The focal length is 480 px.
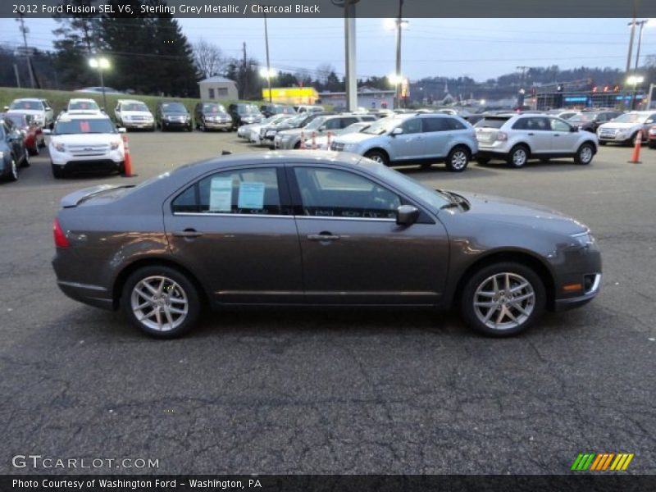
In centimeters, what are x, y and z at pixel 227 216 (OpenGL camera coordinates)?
(-80, 23, -387)

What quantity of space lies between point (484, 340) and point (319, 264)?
1474 mm

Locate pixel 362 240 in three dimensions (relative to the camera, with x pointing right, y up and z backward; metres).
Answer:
(0.27, 0.04, -3.77)

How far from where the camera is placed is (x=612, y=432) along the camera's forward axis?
2779 millimetres

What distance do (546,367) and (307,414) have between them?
1.79 meters

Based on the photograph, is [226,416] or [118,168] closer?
[226,416]

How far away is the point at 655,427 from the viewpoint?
2811mm

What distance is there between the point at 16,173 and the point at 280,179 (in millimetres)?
12278

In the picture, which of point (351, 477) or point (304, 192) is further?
point (304, 192)

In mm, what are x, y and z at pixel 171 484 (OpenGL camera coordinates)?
(-799, -1219, -2473)

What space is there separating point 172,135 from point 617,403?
2964cm

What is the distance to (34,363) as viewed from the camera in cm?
363

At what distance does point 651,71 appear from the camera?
72562 mm

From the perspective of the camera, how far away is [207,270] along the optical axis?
3.88 m

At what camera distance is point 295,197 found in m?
3.88

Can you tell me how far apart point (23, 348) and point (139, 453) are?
185 cm

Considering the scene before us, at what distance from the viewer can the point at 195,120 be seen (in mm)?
35438

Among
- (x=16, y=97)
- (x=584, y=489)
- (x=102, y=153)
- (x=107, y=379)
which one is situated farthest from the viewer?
(x=16, y=97)

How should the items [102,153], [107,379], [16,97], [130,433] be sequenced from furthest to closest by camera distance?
[16,97]
[102,153]
[107,379]
[130,433]

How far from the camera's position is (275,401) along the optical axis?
313 centimetres

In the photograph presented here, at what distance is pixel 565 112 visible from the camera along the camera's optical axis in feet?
98.1

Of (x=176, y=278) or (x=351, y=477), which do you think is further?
(x=176, y=278)

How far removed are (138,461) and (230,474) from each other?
20.8 inches
